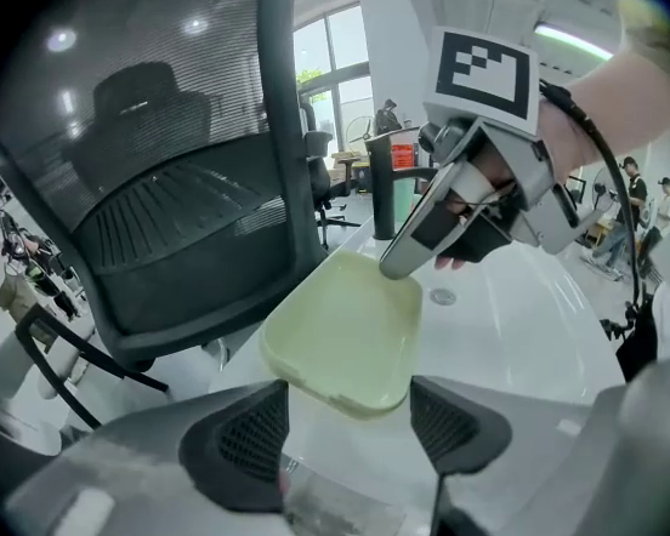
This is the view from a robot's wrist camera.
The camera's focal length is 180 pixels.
| point (272, 247) distance from lens | 259 millimetres |
| point (355, 153) distance from viewpoint | 3440 millimetres |
| measured distance point (355, 153) to point (193, 187) | 3982 millimetres |
| point (432, 147) / point (438, 144) distance | 17 millimetres |
